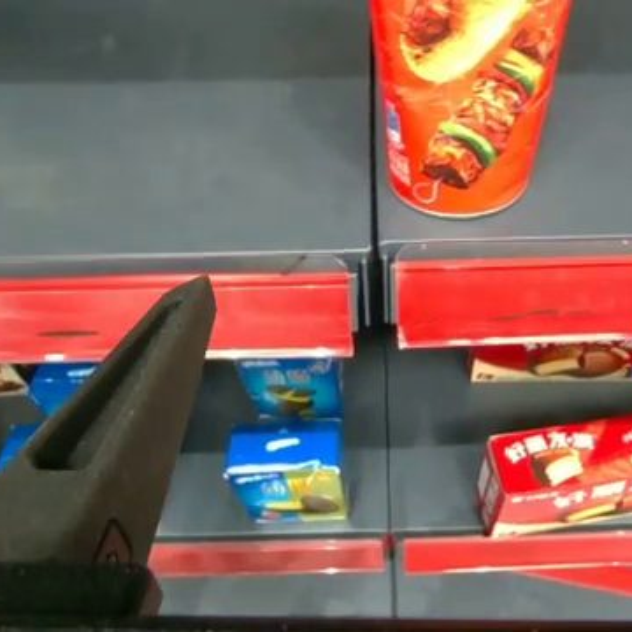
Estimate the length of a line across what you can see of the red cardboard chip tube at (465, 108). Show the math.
True span ≈ 6.7 cm
Edges: (381, 108), (546, 108)
Span in pixels = 546 - 381 = 165 px
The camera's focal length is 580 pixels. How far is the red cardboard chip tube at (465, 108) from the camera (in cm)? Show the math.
Depth = focal length × true span / span in pixels = 580 × 6.7 / 165 = 23.6 cm
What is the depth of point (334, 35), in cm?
36.5
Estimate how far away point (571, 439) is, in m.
0.521
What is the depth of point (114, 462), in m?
0.079
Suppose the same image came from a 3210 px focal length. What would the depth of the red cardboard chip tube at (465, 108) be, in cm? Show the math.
Depth = focal length × true span / span in pixels = 3210 × 6.7 / 165 = 130.3 cm
